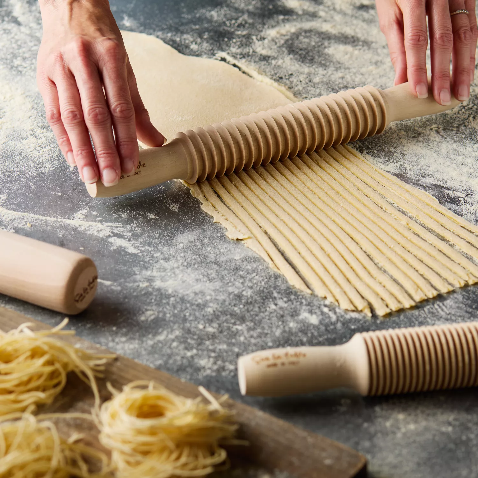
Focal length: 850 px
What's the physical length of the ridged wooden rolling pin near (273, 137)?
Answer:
30 centimeters
